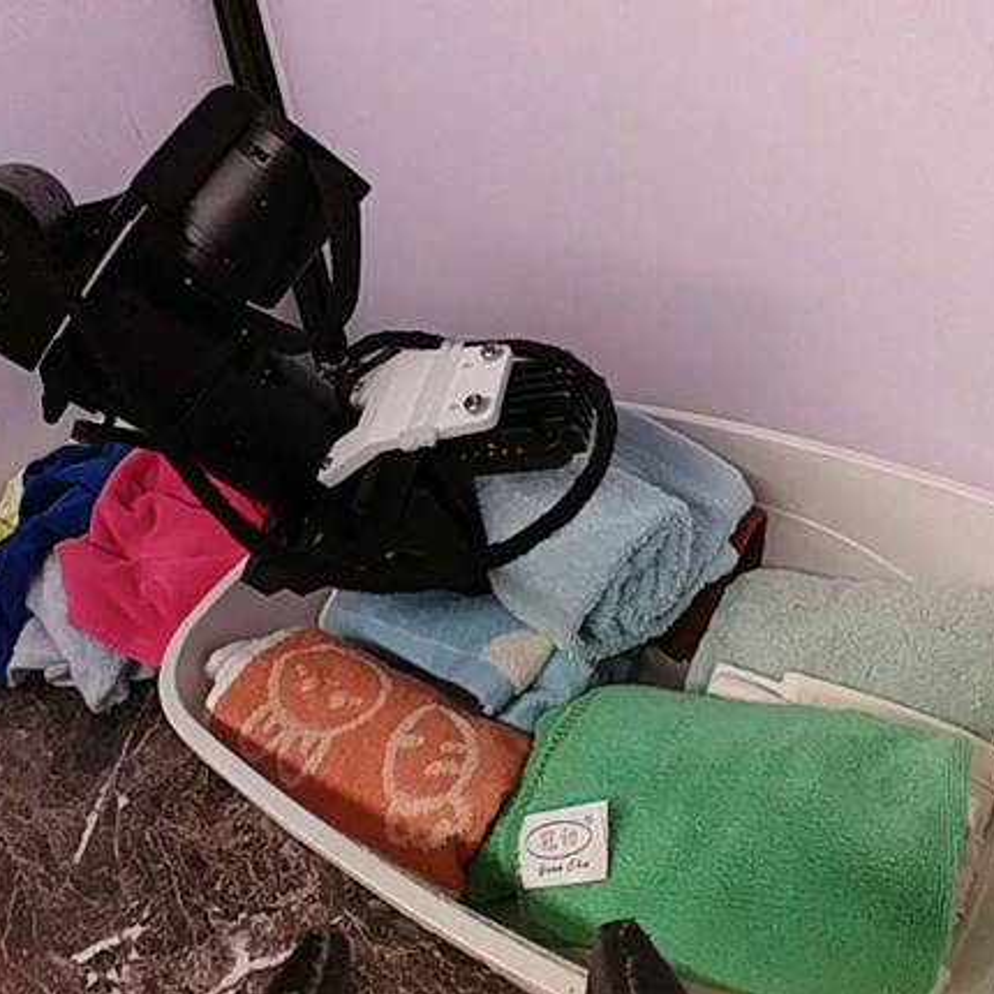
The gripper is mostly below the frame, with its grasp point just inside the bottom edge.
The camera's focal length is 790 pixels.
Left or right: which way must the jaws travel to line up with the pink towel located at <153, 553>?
Left.
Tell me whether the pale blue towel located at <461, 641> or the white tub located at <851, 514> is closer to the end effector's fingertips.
The pale blue towel.
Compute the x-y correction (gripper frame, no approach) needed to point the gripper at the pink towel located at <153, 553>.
176mm left, 90mm down.
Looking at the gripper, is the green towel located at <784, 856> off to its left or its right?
Right.
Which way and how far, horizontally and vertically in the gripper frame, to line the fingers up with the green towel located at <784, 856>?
87mm right, 73mm down.
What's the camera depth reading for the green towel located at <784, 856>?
198mm.
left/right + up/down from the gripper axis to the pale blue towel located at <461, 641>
4mm left, 88mm down.
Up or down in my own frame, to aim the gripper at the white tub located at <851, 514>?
Down.
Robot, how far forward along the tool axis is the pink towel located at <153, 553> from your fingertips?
313mm.
